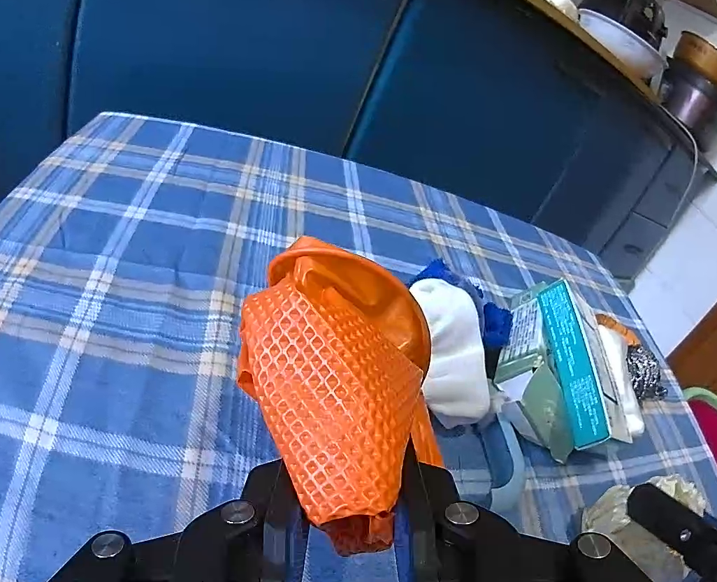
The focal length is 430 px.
Input: Please report the distance between the lens and the orange textured glove @ column 337, row 393. Report lengths in cm. Reply in plain English.
Output: The camera sees the orange textured glove @ column 337, row 393 at a depth of 9 cm.
Input: Depth-wise, how much farther is the point at column 590, row 165 than the checked tablecloth @ column 71, row 344 in cm? Reply in plain English.
Output: The depth gap between the checked tablecloth @ column 71, row 344 and the farther point at column 590, row 165 is 64 cm.
Input: How far is the point at column 493, row 314 from me, looking through this camera in cm? Reply in plain English.
Output: The point at column 493, row 314 sits 24 cm from the camera.
Input: Report the depth value at the point at column 17, row 535. Report lengths in cm. Reply in plain English.
Output: The point at column 17, row 535 lies at roughly 10 cm from the camera.
Input: Farther one, the point at column 584, row 328 or the point at column 682, row 216? Reply in plain English.
Output: Of the point at column 584, row 328 and the point at column 682, row 216, the one with the larger depth is the point at column 682, row 216.
Input: What's the camera's distance to the point at column 395, row 352 in cm? Reply in plain English.
Output: Relative to the camera, the point at column 395, row 352 sits at a depth of 10 cm.
Input: How far does the point at column 22, row 272 lie from the point of view of this shot in cm? Reply in plain English.
Output: From the lens, the point at column 22, row 272 is about 18 cm away.
